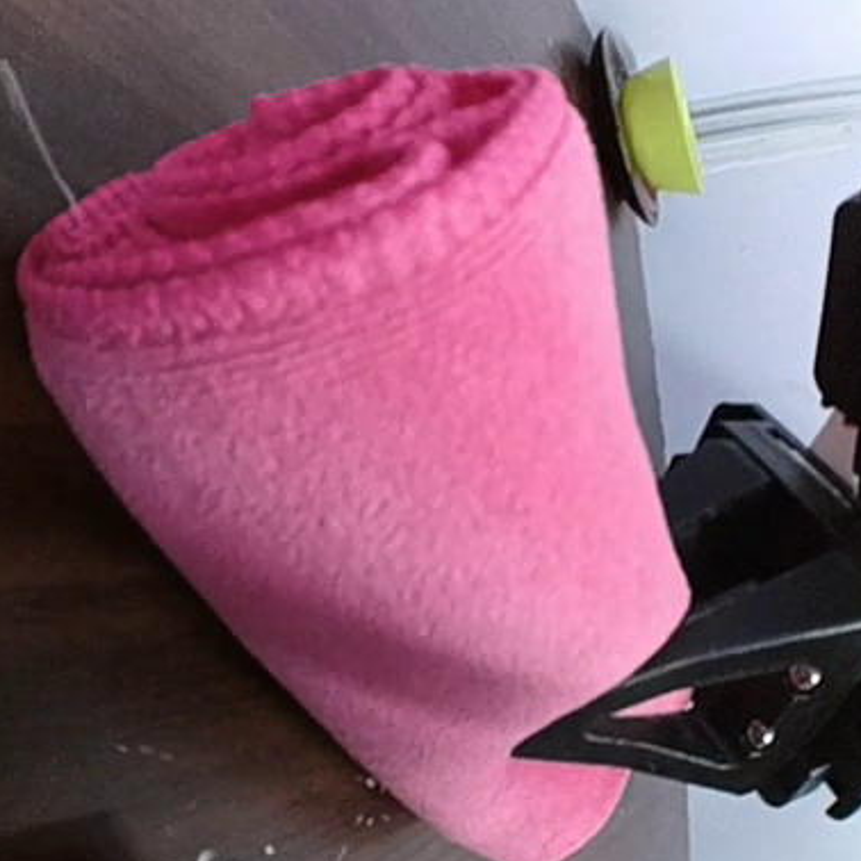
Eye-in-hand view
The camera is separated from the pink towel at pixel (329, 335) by 6.4 centimeters.
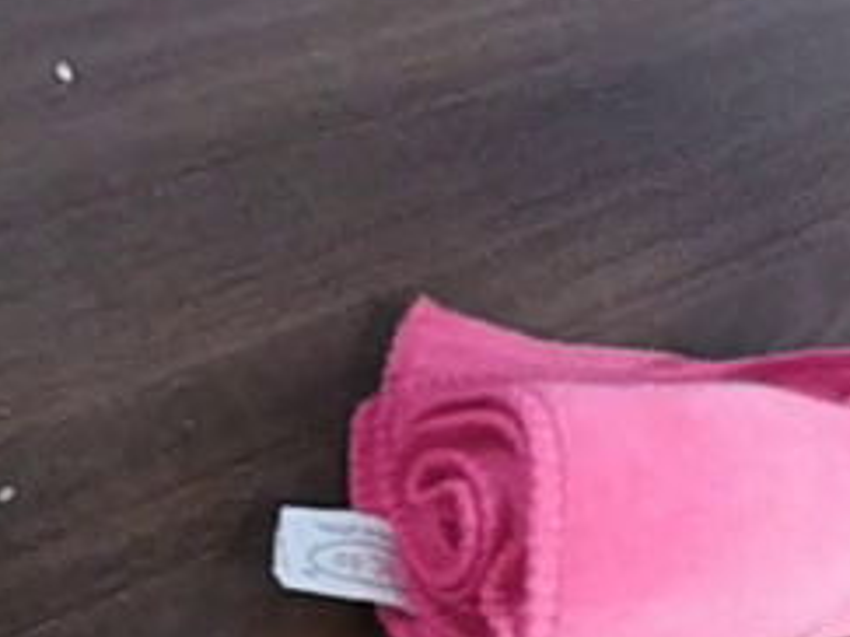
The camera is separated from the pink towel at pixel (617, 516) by 19.1 centimeters.
